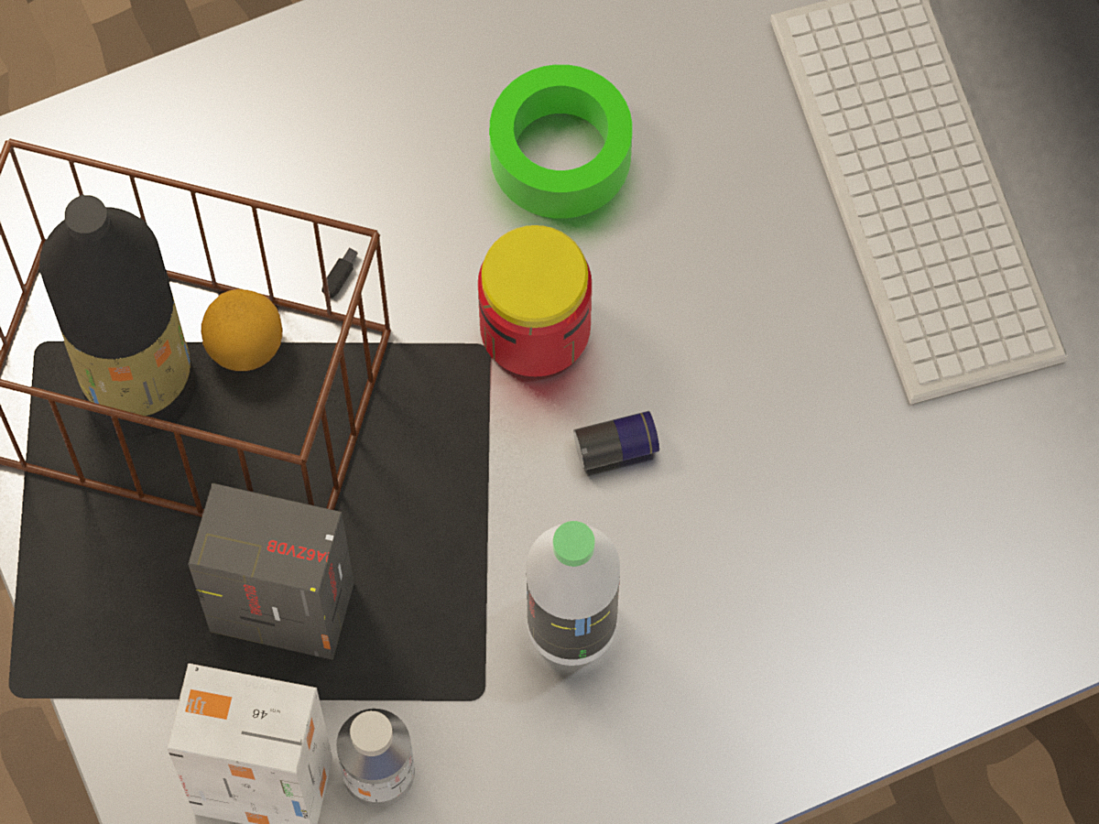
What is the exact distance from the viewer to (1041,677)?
7.770ft

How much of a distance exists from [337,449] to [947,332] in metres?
0.489

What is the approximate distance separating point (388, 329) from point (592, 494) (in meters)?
0.211

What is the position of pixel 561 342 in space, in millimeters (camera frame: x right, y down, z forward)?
(10, -53, 2404)

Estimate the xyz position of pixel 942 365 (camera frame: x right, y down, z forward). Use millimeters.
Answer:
(309, -36, 2446)

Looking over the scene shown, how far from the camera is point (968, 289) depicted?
2.471m

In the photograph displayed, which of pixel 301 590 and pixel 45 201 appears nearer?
pixel 301 590

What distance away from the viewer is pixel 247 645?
2376 millimetres

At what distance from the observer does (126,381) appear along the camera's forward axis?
233.7 cm

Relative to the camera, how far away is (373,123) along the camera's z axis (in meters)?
2.546

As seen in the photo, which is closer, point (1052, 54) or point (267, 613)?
point (267, 613)

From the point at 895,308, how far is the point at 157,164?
1.994ft

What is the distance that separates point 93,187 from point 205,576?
42.4 cm

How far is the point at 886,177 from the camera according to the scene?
98.75 inches

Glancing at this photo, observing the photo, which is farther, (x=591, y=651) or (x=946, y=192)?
(x=946, y=192)

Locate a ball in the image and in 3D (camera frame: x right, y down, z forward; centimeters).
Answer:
(241, 330), at (-23.8, -6.3, 240.8)

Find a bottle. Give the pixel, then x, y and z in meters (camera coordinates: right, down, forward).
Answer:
(572,593), at (0.017, 0.131, 2.240)

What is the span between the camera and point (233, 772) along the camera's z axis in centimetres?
218.6

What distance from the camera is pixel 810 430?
2444mm
